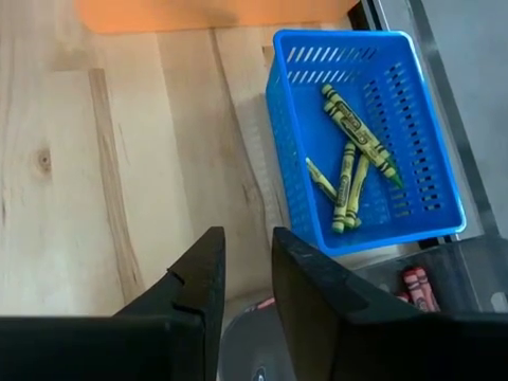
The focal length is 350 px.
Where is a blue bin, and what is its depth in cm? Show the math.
Pixel: (436, 181)
Edges: (339, 31), (383, 245)
Apparent size = sqrt((383 - 339)^2 + (245 - 31)^2) = 218 px
Actual size: about 15.0 cm
Distance = focal length * actual size / apparent size = 350 * 15.0 / 218 = 24.1 cm
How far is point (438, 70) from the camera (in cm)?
147.9
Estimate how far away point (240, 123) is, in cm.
27.4
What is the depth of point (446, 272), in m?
0.254
